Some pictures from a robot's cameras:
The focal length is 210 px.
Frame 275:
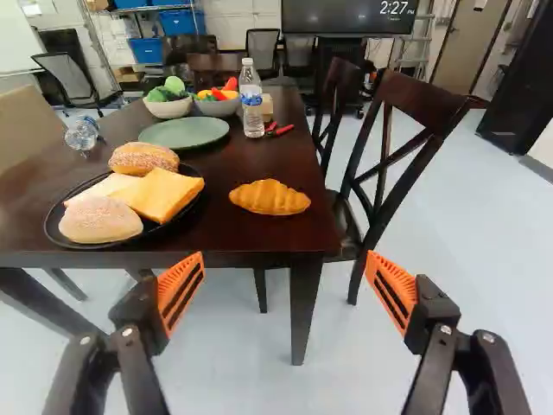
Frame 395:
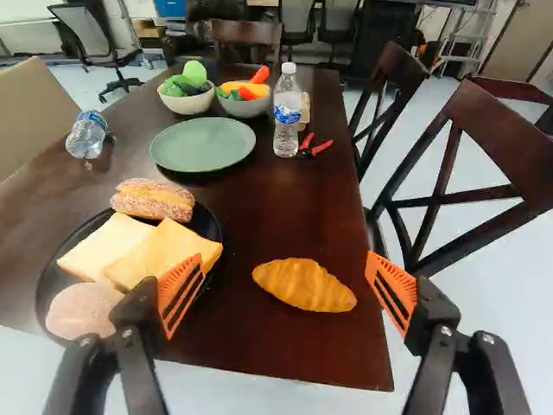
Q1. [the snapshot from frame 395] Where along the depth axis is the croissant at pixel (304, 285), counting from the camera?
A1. 25.9 cm

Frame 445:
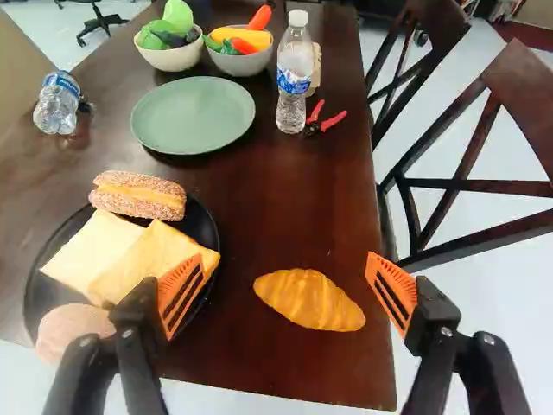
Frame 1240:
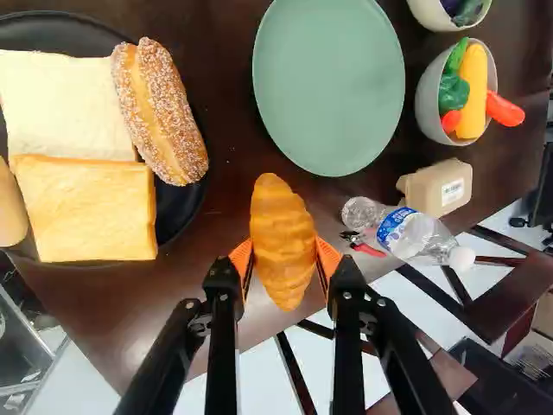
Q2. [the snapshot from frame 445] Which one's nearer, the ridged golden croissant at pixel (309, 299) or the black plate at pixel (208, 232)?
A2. The ridged golden croissant

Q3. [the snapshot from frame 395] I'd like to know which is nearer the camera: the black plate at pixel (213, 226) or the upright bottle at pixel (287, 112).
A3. The black plate

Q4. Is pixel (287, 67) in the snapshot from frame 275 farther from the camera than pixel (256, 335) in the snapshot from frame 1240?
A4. Yes

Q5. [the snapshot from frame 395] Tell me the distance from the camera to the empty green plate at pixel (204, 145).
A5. 52.9 cm

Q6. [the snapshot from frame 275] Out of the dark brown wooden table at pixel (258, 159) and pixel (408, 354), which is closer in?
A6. The dark brown wooden table at pixel (258, 159)

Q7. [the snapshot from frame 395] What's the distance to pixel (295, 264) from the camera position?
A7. 27.8 cm

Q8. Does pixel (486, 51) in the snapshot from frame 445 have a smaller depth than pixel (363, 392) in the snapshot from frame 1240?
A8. No

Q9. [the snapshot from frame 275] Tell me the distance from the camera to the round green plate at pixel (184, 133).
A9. 64.0 cm

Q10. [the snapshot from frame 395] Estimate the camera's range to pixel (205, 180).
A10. 44.8 cm

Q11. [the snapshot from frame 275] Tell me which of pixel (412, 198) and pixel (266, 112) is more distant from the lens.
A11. Pixel (412, 198)

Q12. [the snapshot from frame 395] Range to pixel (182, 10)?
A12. 272.2 cm

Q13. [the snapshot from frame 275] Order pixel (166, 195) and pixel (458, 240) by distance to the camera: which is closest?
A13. Pixel (166, 195)

